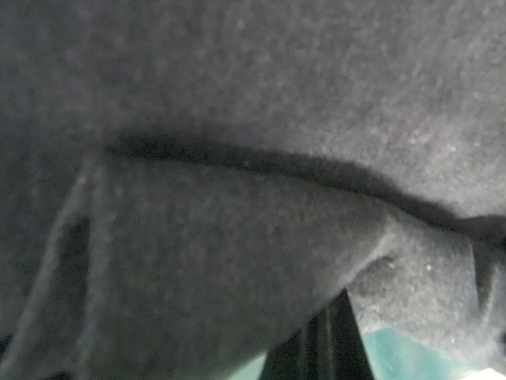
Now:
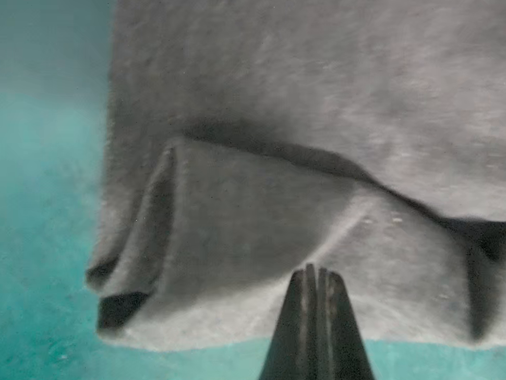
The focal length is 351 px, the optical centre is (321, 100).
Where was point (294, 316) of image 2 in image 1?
on the gripper
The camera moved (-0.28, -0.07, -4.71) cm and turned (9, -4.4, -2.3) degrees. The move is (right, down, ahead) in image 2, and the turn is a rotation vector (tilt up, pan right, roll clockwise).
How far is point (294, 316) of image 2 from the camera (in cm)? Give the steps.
Same point in image 1: it moves with the camera, so can't triangulate
Depth: about 7.7 cm
